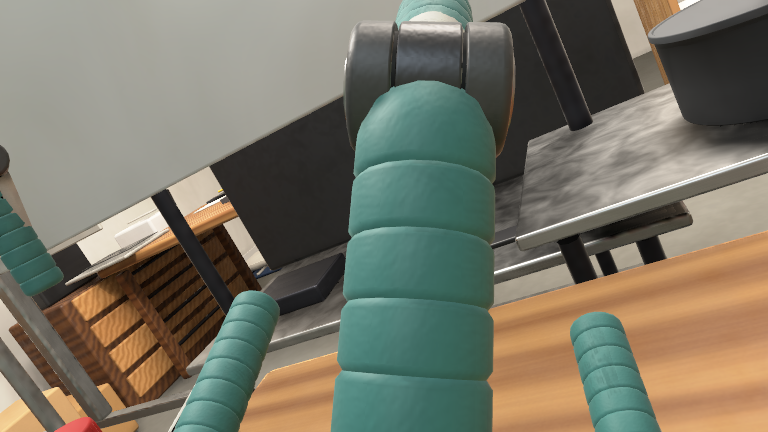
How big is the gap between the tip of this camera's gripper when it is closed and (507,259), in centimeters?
84.3

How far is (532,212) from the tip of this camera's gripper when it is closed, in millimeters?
548

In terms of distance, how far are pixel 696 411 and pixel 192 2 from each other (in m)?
0.732

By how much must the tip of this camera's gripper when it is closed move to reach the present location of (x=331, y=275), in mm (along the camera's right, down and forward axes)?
(-136, 135, 1129)

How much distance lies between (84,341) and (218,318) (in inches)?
34.61

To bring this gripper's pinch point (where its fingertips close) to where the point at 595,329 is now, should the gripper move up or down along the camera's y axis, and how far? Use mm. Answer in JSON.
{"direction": "down", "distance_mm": 22}

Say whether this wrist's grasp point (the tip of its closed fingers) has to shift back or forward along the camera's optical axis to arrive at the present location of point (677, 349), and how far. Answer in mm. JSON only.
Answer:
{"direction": "forward", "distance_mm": 144}

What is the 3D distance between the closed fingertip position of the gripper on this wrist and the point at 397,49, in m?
0.086

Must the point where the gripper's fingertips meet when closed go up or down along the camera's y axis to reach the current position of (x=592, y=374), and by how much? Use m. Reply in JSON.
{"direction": "down", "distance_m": 0.032}

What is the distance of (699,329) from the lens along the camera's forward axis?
0.282 metres

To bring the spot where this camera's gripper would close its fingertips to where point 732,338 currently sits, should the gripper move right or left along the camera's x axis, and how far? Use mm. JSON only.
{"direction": "right", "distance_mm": 165}

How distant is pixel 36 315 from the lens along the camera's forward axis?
114.3 cm

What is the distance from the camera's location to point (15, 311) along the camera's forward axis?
112.5 cm

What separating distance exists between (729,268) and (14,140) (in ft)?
3.407

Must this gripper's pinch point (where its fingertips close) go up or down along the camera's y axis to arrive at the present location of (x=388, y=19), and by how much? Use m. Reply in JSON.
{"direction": "up", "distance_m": 0.251}

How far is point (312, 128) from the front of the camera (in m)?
1.466

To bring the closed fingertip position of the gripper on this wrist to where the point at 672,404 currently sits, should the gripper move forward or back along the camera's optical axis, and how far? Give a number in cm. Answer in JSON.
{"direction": "forward", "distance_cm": 11.4}

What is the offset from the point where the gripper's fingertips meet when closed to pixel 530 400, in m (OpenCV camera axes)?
(0.071, 0.096, 0.162)

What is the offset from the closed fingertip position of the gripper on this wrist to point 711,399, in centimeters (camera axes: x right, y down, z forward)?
(13.8, 7.6, 10.6)

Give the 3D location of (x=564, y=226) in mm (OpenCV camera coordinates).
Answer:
(199, 12, 582)
